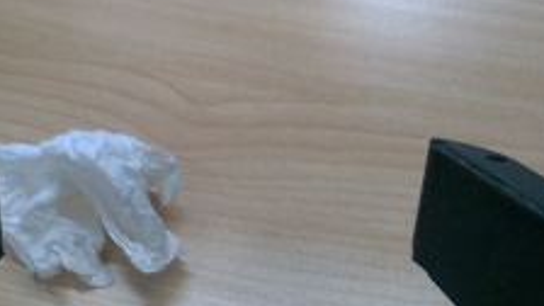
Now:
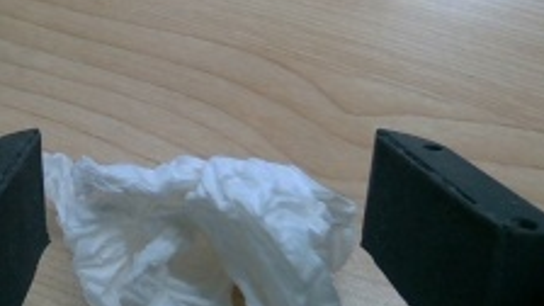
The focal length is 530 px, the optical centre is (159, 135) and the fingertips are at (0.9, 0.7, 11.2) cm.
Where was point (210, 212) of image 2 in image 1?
[69, 164]
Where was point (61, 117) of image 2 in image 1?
out of view
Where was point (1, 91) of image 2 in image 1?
out of view
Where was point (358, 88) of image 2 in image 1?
[203, 87]
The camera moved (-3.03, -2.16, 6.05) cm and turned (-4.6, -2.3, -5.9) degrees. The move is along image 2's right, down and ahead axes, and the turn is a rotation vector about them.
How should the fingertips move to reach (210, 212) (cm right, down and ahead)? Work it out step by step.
In image 1: (69, 164)
Lens distortion: small
Corrected for the turn = (69, 164) rotated by (4.6, 2.3, 5.9) degrees = (90, 113)
Shift in x = 90 − 210 = -120 px
Pixels from centre = 90 − 159 = -69 px
Depth = (focal length × move right − pixels from centre × move ahead) / shift = (530 × (-3.03) − (-69) × 6.05) / (-120) = (-1605.9 − (-417.45)) / (-120) = -1188.45 / (-120) = 9.9 cm
Right of the camera = (x − centre x) × depth / focal length = (210 − 159) × 9.9 / 530 = 1.0 cm
Down from the camera = (y − centre y) × depth / focal length = (212 − 135) × 9.9 / 530 = 1.4 cm
Offset = (right, down, depth) − fingertips = (1.0, 1.4, 9.9) − (0.9, 0.7, 11.2) = (0.1, 0.7, -1.3) cm
Is that point where the fingertips would close? yes
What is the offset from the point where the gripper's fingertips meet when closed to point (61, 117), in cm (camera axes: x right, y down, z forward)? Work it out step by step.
In image 1: out of view, so can't triangulate
Estimated depth ≈ 16.4 cm
Right of the camera = (x − centre x) × depth / focal length = (61 − 159) × 16.4 / 530 = -3.0 cm
Down from the camera = (y − centre y) × depth / focal length = (117 − 135) × 16.4 / 530 = -0.6 cm
Offset = (right, down, depth) − fingertips = (-3.0, -0.6, 16.4) − (0.9, 0.7, 11.2) = (-3.9, -1.3, 5.2) cm
Is that point where the fingertips would close? no
